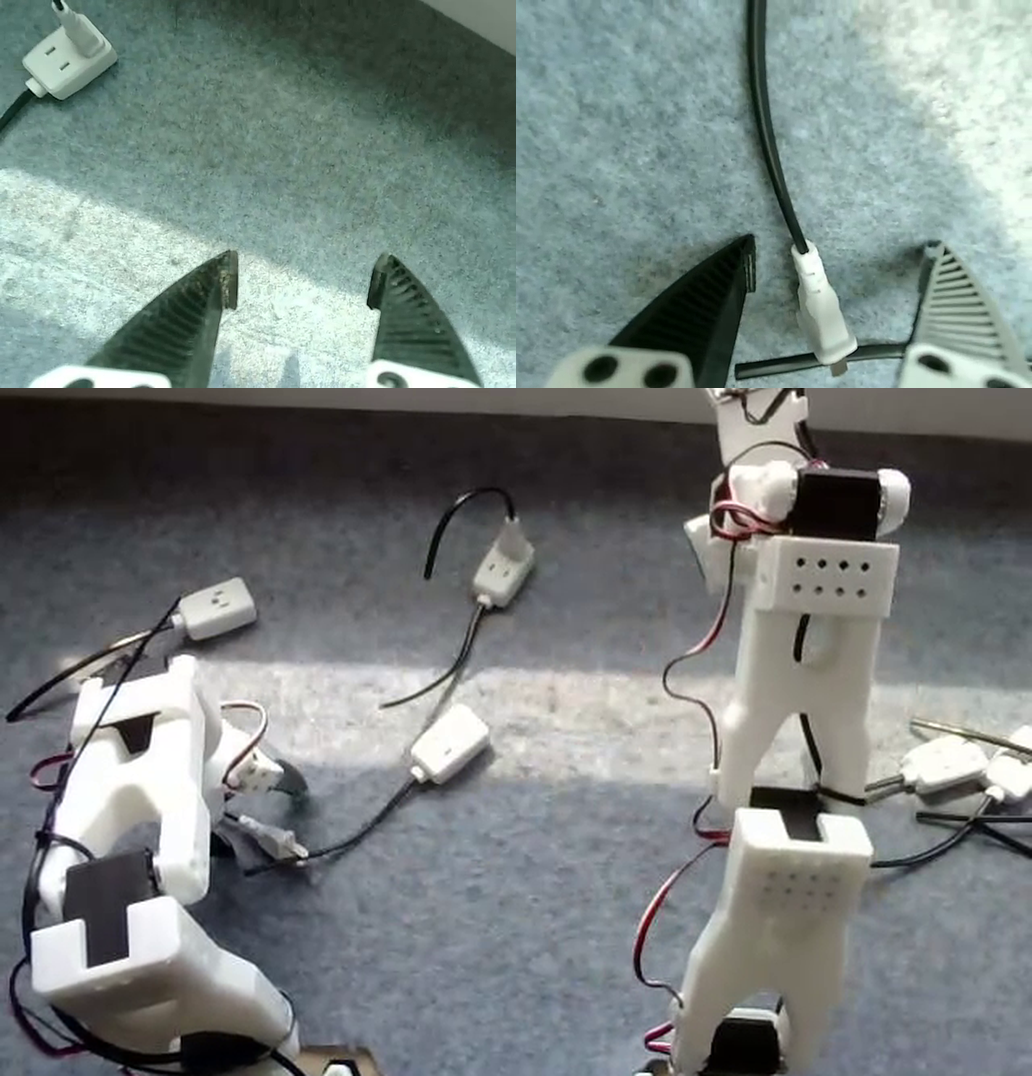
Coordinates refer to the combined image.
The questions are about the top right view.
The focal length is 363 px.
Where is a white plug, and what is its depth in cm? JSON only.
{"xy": [820, 303], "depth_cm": 11.2}
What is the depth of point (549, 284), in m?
0.14
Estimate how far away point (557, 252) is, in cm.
13.3
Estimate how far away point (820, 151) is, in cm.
10.0
